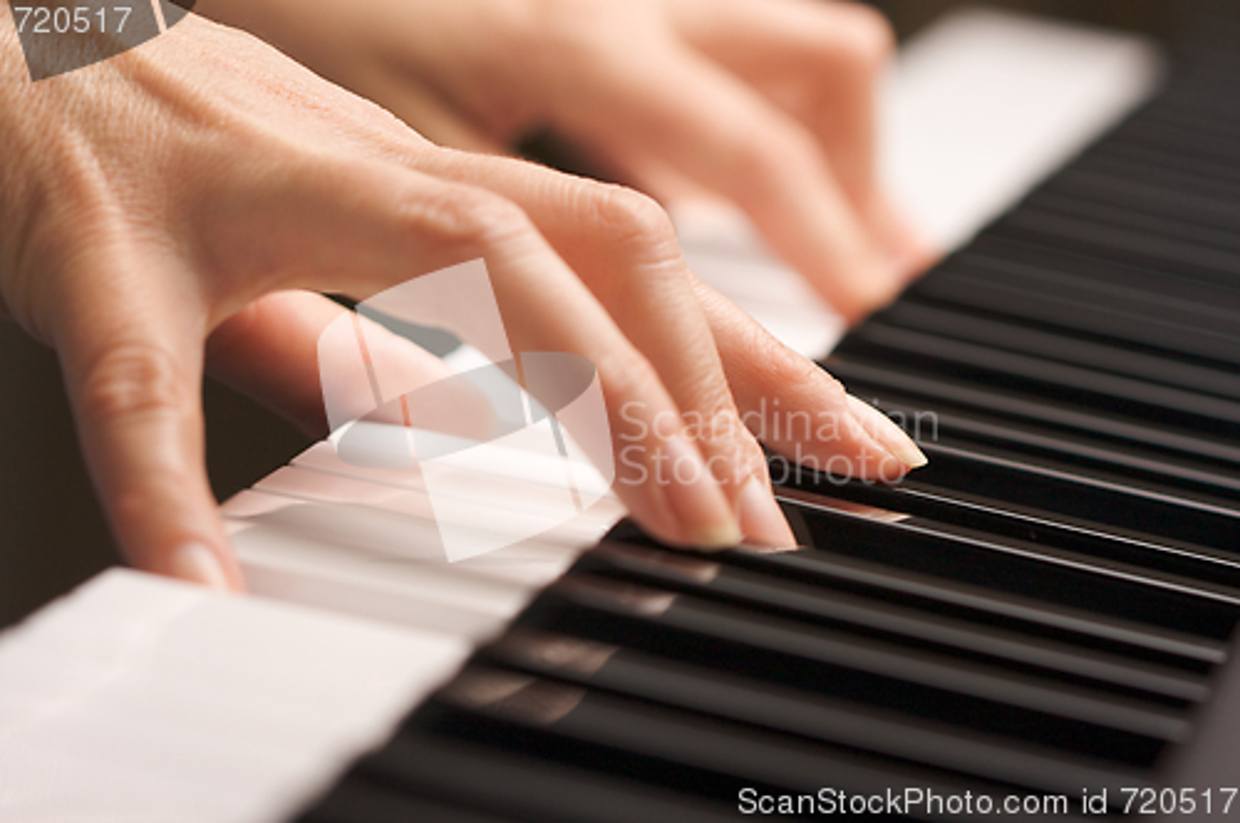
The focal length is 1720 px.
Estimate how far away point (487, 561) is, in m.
0.230
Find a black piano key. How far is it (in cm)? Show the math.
Position in the image: (802, 715)
Edge pixels: (484, 650), (1139, 784)
Size in pixels = √((1139 - 484)² + (784 - 650)²) = 669 px
Real size ≈ 8.2 cm
Distance = focal length × real size / size in pixels = 1720 × 8.2 / 669 = 21.1 cm
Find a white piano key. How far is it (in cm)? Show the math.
Position in the image: (405, 539)
Edge pixels: (226, 509), (566, 566)
Size in pixels = √((566 - 226)² + (566 - 509)²) = 345 px
Real size ≈ 4.7 cm
Distance = focal length × real size / size in pixels = 1720 × 4.7 / 345 = 23.4 cm
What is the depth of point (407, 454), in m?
0.257
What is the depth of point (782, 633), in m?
0.223
